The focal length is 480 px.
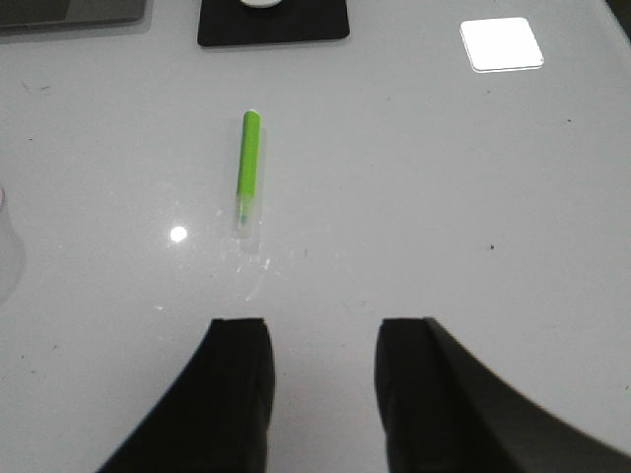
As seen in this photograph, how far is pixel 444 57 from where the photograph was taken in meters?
0.506

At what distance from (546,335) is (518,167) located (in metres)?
0.153

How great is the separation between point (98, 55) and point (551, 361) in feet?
1.700

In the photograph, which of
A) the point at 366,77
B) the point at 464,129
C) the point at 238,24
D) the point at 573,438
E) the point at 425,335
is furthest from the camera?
the point at 238,24

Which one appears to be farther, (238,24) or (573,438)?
(238,24)

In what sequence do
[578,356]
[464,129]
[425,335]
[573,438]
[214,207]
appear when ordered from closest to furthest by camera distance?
[573,438], [425,335], [578,356], [214,207], [464,129]

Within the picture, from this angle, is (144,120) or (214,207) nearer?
(214,207)

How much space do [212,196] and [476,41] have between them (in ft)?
1.060

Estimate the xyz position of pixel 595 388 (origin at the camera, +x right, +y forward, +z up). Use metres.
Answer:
(0.195, 0.338, -0.113)

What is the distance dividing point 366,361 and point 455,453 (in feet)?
0.939

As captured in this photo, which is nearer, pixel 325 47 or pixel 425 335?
pixel 425 335

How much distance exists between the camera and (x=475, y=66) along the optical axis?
1.633 feet

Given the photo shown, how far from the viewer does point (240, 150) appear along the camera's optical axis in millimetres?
455

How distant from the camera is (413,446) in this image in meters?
0.076

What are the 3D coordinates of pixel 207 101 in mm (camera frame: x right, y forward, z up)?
(-105, 487, 124)

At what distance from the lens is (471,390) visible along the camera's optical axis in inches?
3.22

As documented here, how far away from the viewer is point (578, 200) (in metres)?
0.414

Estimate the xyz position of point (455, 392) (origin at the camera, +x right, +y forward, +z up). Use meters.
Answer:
(0.025, 0.085, -0.029)

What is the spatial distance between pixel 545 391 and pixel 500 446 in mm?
314

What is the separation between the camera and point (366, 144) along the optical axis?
1.484 ft

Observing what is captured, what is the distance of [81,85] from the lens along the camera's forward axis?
503 mm

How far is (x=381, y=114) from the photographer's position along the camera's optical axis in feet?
1.542

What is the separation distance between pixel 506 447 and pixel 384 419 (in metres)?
0.034
